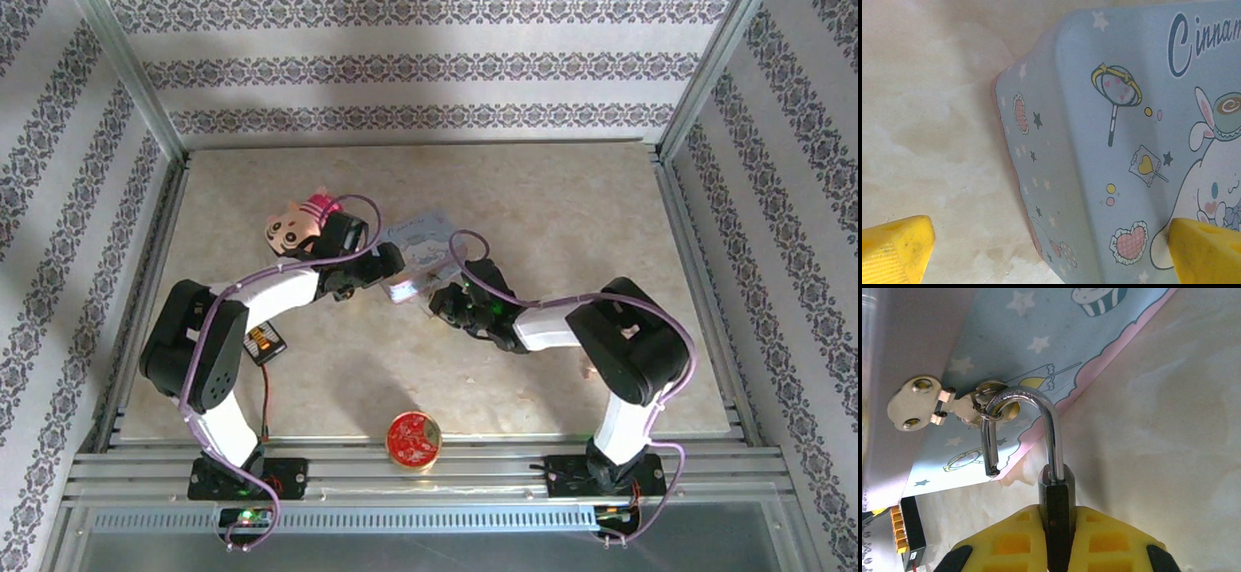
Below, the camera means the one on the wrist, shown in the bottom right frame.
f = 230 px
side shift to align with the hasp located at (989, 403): Left: 2 cm
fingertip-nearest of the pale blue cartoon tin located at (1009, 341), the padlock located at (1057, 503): The padlock
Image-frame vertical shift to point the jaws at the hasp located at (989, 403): Up
